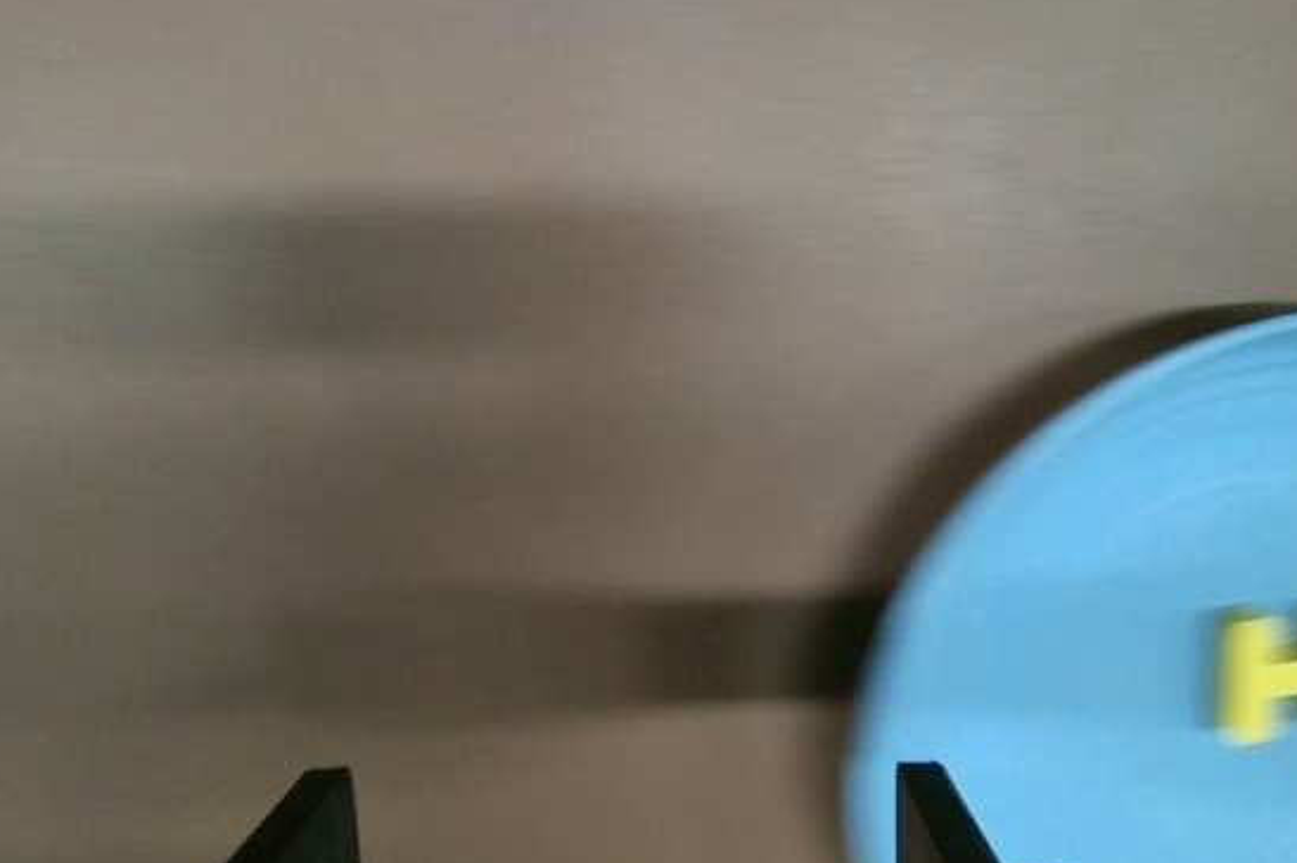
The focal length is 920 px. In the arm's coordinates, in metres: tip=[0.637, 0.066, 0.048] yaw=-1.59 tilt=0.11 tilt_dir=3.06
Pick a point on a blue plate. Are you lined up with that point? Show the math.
Blue plate: pixel (1255, 472)
Where the gripper would land: (640, 651)
Gap right in the picture ≈ 0.136 m
Gap up in the picture ≈ 0.042 m
Picture right, in the arm's axes = (cos(yaw), sin(yaw)) = (cos(-1.59), sin(-1.59)) = (-0.019, -1.000)
Picture up, in the arm's axes = (-sin(yaw), cos(yaw)) = (1.000, -0.019)
Move = gap right × picture right + gap up × picture up = 0.136 × (-0.019, -1.000) + 0.042 × (1.000, -0.019) = (0.039, -0.137) m
Goal = tip + move = (0.637, 0.066) + (0.039, -0.137) = (0.676, -0.071) m
Distance to move = √(0.039² + (-0.137)²) = 0.142 m
Lined up (within 0.02 m)? 0.142 ≥ 0.02, so no
